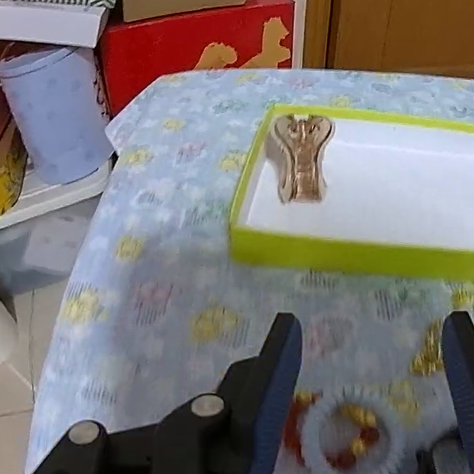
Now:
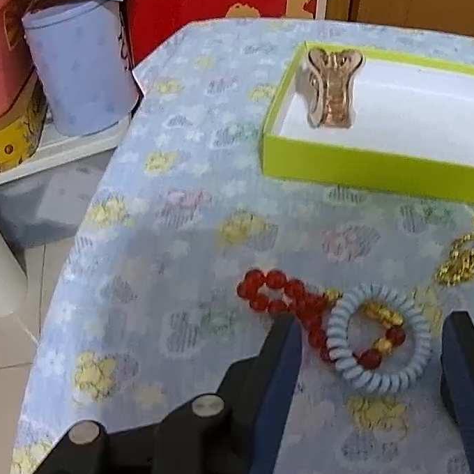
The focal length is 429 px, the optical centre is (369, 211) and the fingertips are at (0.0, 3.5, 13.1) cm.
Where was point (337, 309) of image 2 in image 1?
[311, 411]
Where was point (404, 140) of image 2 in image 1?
[377, 216]
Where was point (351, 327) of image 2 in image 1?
[326, 428]
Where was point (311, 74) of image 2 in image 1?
[279, 146]
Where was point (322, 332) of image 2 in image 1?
[297, 436]
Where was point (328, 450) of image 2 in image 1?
out of view
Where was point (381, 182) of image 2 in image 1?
[354, 266]
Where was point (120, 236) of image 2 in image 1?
[95, 333]
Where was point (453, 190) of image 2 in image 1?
[429, 269]
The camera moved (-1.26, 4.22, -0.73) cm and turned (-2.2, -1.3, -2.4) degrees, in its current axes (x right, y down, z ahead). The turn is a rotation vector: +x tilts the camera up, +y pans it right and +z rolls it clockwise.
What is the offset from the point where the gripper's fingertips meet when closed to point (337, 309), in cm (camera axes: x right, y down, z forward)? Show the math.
In image 1: (311, 411)
Lens distortion: too large to triangulate
Depth by eye ≈ 19.4 cm
Right of the camera = (x − centre x) × depth / focal length = (337 − 369) × 19.4 / 429 = -1.4 cm
Down from the camera = (y − centre y) × depth / focal length = (309 − 211) × 19.4 / 429 = 4.4 cm
From the fingertips = (right, down, depth) − fingertips = (-1.4, 4.4, 19.4) − (0.0, 3.5, 13.1) = (-1.4, 0.9, 6.3) cm
Would closing now pinch that exact spot? no
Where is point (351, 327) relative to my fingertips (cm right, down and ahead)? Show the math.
In image 1: (326, 428)
Lens distortion: too large to triangulate
Depth by eye ≈ 20.5 cm
Right of the camera ≈ -0.9 cm
Down from the camera ≈ 5.7 cm
From the fingertips = (right, down, depth) − fingertips = (-0.9, 5.7, 20.5) − (0.0, 3.5, 13.1) = (-0.9, 2.2, 7.4) cm
Would closing now pinch that exact spot? no
